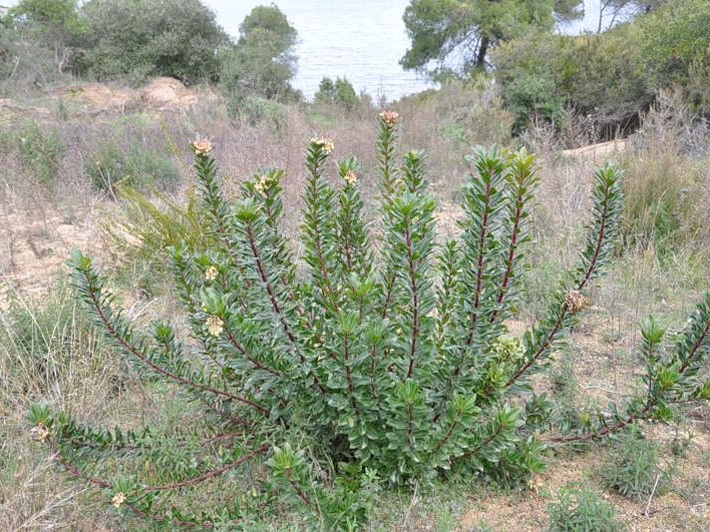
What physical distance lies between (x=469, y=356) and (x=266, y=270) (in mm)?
757

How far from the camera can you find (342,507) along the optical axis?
1.75m

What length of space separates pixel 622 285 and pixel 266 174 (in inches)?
116

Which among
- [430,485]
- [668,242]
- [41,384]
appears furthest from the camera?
[668,242]

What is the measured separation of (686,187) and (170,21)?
714 inches

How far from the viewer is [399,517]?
191cm

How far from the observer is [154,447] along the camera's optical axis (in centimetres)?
191

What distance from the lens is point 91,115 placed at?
1279cm

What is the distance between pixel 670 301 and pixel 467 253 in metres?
2.66

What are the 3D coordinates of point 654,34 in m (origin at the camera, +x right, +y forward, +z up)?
(6.31, 11.54, 4.89)

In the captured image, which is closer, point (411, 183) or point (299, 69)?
point (411, 183)

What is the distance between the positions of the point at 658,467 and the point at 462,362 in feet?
3.00

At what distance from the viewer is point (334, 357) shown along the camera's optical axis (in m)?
1.89

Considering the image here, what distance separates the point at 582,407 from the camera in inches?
97.4

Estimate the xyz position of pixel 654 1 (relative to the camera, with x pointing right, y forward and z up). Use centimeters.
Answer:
(1319, 2410, 1167)

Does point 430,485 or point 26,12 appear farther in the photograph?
point 26,12

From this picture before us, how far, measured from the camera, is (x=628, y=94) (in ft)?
39.9

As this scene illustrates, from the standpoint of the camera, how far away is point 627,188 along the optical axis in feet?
16.5

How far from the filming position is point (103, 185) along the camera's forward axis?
679cm

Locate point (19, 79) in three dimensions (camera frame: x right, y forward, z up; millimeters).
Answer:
(-9762, 15487, 5428)

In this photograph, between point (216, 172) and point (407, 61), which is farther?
point (407, 61)

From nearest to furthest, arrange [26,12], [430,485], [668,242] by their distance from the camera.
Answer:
[430,485], [668,242], [26,12]

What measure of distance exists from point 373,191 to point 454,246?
4.13 m
